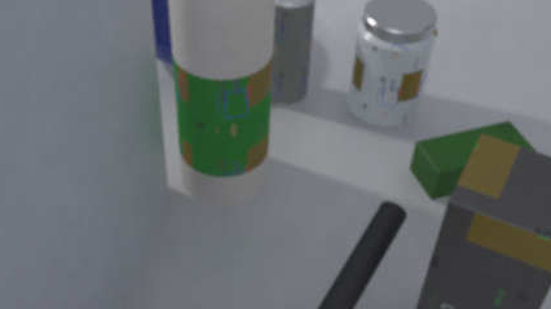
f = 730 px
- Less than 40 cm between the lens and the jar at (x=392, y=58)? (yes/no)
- no
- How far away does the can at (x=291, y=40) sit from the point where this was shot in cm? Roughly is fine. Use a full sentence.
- From where the picture was taken, the can at (x=291, y=40) is about 76 cm away.
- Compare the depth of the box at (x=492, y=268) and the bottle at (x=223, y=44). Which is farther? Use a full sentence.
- Between the box at (x=492, y=268) and the bottle at (x=223, y=44), the object deeper in the scene is the bottle.
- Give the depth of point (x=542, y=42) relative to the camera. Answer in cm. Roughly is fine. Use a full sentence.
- The distance between the lens and point (x=542, y=42) is 94 cm.
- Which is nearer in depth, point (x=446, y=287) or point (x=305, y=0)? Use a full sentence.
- Looking at point (x=446, y=287) and point (x=305, y=0), the camera sits closer to point (x=446, y=287).
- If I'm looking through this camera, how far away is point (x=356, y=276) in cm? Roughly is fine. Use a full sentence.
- Point (x=356, y=276) is at a depth of 52 cm.
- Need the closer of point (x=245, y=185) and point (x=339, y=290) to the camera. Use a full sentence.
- Between point (x=245, y=185) and point (x=339, y=290), the one closer to the camera is point (x=339, y=290).
